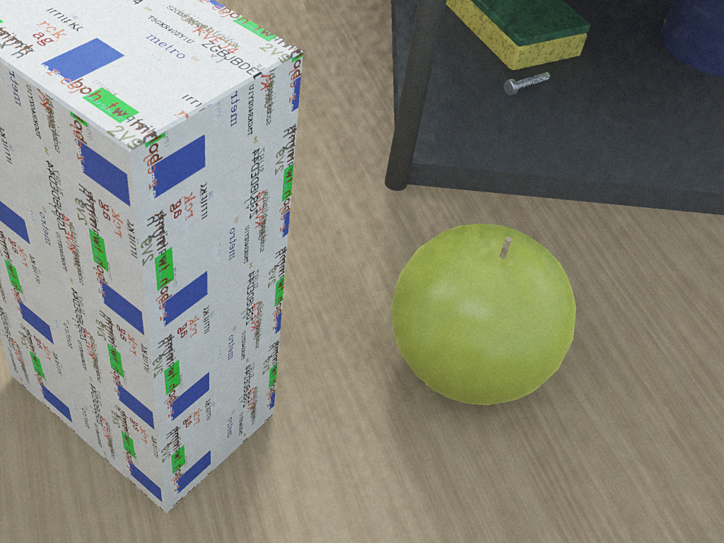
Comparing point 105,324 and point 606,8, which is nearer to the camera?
point 105,324

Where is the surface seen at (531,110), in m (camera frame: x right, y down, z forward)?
(0.103, -0.098, 0.521)

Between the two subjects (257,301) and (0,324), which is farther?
(0,324)

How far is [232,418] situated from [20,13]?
0.172 m

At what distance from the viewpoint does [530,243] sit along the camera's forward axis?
0.364m

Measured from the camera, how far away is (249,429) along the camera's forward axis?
1.182 feet

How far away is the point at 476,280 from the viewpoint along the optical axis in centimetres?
34.4

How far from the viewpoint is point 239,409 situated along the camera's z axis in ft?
1.113

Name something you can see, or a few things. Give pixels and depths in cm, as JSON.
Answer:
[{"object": "bolt", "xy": [515, 85], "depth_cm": 52.2}]

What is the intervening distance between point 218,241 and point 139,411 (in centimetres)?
7.5

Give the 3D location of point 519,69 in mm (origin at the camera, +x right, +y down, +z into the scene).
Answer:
(101, -129, 549)

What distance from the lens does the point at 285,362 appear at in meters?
0.394

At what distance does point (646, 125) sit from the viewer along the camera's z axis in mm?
525

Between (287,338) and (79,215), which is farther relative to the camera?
(287,338)

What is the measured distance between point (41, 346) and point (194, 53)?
0.486 feet

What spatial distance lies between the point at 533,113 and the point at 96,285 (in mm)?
335

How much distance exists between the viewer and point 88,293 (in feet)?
0.868

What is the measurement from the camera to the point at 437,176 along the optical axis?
0.482 meters
